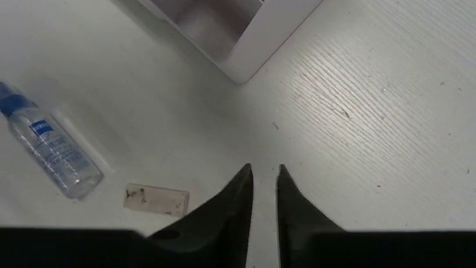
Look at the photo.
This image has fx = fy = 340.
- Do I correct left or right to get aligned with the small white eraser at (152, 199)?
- Left.
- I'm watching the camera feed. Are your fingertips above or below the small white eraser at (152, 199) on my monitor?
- Above.
